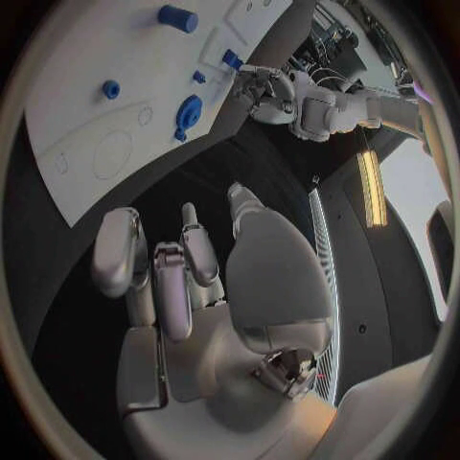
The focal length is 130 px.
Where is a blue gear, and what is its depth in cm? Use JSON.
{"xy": [189, 112], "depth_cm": 19.4}
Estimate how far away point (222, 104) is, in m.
0.316
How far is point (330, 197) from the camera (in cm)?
201.0
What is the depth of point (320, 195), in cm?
224.1
